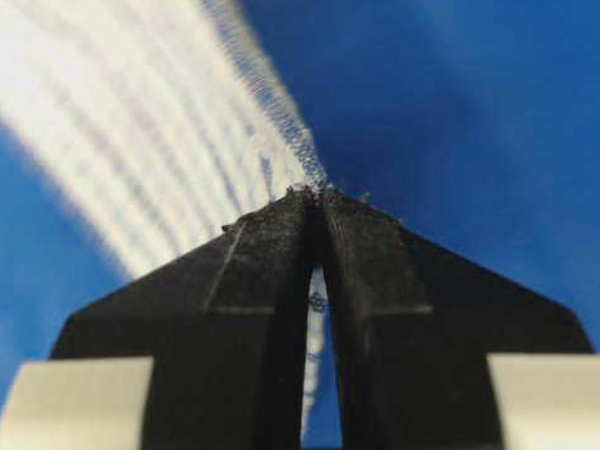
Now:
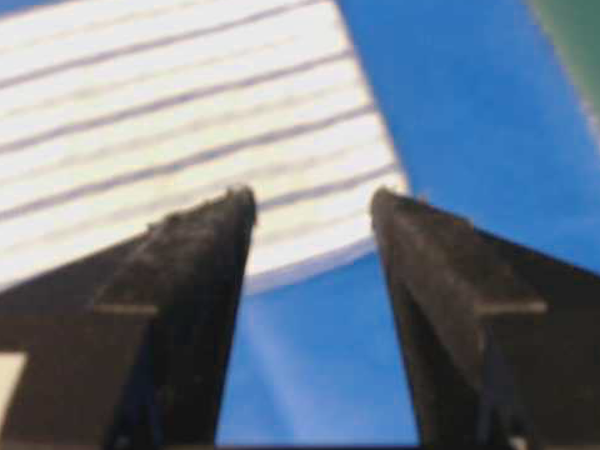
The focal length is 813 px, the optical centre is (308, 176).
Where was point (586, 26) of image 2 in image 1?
out of view
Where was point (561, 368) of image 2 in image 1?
on the gripper
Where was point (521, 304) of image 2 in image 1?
on the gripper
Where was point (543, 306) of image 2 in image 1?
on the gripper
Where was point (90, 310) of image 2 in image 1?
on the gripper
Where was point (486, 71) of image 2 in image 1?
out of view
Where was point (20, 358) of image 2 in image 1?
on the gripper
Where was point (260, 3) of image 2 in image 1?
out of view
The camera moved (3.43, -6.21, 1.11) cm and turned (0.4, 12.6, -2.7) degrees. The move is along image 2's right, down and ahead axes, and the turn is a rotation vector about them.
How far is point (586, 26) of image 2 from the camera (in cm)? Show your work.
In image 1: out of view, so can't triangulate
Depth by eye: about 36.0 cm
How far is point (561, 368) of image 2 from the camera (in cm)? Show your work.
In image 1: it moves with the camera, so can't triangulate
Depth by eye: about 7.9 cm
